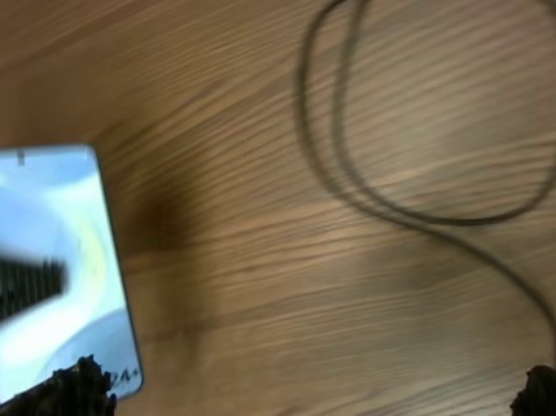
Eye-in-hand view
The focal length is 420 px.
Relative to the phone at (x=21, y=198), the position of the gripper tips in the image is lower.
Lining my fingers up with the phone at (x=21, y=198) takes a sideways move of 6.4in left.
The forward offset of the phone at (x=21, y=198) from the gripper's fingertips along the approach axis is 5.4in.
